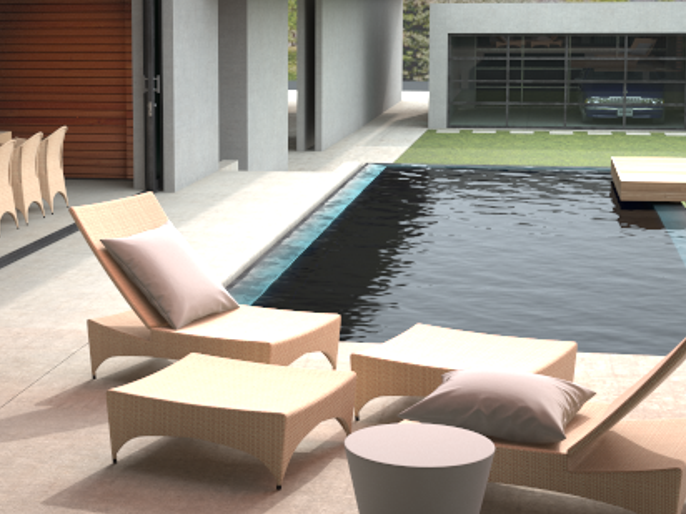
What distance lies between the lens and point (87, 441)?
6.04 m

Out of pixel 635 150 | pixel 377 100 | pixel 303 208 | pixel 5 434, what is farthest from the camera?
pixel 377 100

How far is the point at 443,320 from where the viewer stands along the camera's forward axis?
9.94 metres

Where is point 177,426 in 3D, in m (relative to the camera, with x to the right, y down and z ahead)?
(-0.63, 0.65, 5.62)

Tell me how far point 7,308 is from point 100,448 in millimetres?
4365

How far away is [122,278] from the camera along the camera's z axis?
6937 millimetres

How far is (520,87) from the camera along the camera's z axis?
32.8 m

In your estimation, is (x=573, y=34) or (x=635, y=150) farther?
(x=573, y=34)

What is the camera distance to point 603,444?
17.7 ft

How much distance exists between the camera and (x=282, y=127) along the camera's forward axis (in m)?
23.1

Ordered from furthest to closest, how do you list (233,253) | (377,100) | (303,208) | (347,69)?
(377,100), (347,69), (303,208), (233,253)

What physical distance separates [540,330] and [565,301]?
0.96 m

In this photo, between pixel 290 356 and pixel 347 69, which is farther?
pixel 347 69

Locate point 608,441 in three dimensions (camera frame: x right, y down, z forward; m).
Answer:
(0.95, 0.66, 5.44)

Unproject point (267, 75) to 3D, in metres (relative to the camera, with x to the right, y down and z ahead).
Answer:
(-1.13, -2.70, 21.74)

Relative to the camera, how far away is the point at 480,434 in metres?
4.87

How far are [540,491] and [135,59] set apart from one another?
452 inches

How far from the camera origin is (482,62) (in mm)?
32826

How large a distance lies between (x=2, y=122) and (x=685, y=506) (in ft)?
56.4

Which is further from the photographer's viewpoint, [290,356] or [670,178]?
[670,178]

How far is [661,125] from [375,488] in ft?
95.1

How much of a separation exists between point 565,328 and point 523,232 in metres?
4.10

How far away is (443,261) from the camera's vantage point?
12.1m
